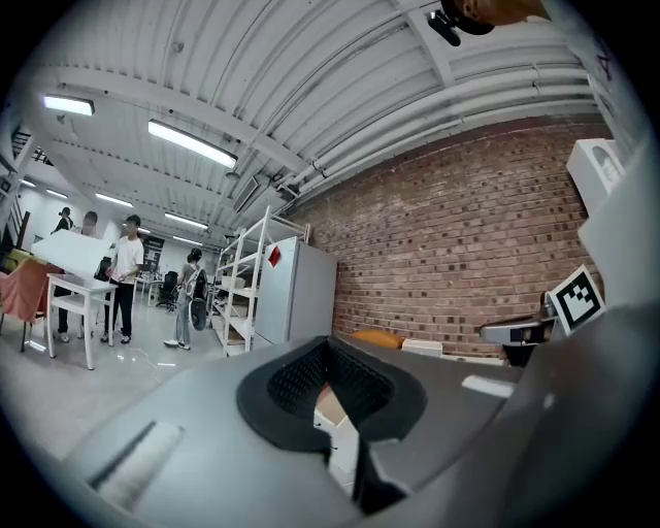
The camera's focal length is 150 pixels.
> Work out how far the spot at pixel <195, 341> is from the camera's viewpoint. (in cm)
207.0 cm.
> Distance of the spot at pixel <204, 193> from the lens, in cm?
259.1 cm.
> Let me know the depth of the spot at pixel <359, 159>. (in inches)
60.1 in.
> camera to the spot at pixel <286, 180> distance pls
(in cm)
207.1 cm.
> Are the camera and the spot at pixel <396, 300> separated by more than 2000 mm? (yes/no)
No.
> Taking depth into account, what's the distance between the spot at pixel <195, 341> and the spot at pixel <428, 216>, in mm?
3737 mm.
